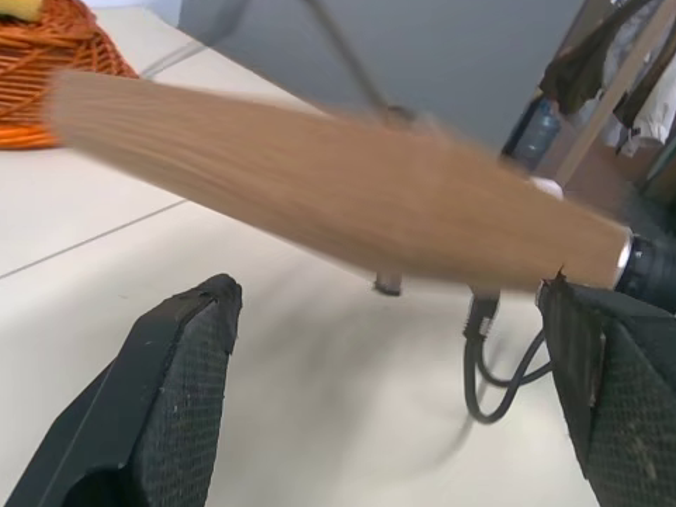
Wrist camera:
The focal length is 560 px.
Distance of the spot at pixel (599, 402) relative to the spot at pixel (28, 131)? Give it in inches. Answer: That's roughly 18.5 in.
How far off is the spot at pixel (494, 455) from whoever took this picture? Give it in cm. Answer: 34.4 cm, roughly.
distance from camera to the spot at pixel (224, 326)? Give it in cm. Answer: The camera is 9.6 cm from the spot at pixel (224, 326).
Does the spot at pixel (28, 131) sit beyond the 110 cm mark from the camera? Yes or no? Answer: no
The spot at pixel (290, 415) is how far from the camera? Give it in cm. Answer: Maybe 32.0 cm.
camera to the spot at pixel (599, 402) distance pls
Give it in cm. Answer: 8.0 cm or so.
